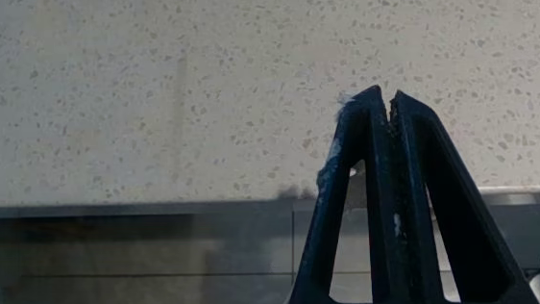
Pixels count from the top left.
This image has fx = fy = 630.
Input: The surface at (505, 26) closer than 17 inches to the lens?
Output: yes
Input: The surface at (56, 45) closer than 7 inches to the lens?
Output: no
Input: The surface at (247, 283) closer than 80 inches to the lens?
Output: yes
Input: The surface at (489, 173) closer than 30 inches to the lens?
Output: yes
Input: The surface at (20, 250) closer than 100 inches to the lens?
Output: yes
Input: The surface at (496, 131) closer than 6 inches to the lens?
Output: no
